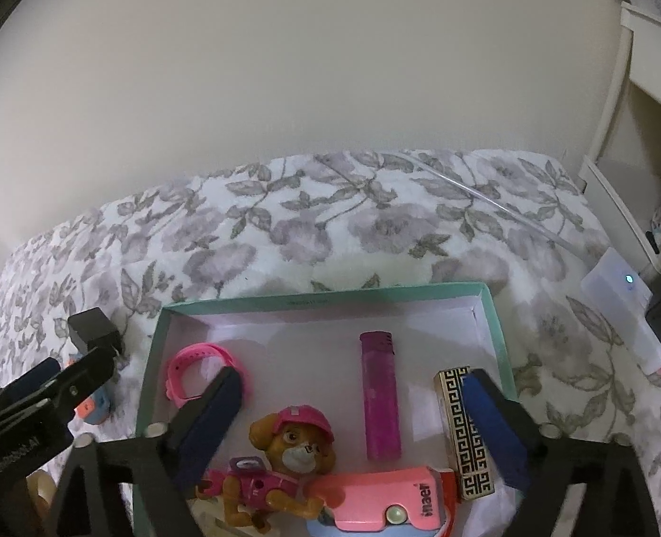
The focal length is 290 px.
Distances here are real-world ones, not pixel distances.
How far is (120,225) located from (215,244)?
201mm

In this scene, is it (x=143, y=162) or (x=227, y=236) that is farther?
(x=143, y=162)

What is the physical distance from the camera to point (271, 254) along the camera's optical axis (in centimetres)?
24.8

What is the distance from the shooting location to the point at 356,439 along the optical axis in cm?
15.0

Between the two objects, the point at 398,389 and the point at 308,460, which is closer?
the point at 308,460

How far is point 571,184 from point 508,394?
0.990 ft

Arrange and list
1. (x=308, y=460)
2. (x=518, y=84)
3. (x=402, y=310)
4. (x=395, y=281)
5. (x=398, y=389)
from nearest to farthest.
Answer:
(x=308, y=460) → (x=398, y=389) → (x=402, y=310) → (x=395, y=281) → (x=518, y=84)

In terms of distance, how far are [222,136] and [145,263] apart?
0.611 feet

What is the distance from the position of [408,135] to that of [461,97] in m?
0.084

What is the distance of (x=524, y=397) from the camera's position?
0.480ft

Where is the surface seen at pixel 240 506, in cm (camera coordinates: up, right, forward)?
(-11.2, -4.6, 10.0)

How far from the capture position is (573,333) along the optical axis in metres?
0.162

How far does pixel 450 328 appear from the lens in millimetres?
183

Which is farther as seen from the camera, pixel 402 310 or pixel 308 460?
pixel 402 310

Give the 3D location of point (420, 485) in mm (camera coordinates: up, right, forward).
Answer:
(-95, 38, 98)

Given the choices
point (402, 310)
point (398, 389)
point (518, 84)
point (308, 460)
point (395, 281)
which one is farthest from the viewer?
point (518, 84)

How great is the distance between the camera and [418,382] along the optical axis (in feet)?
0.543

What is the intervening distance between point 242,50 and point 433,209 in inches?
10.96

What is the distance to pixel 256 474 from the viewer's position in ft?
0.368

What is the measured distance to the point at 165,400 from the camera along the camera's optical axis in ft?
0.562

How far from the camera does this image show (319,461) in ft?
0.407

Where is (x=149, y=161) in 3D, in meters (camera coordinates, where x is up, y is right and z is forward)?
(0.163, -0.273, 0.356)

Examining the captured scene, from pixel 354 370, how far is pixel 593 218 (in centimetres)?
31.3
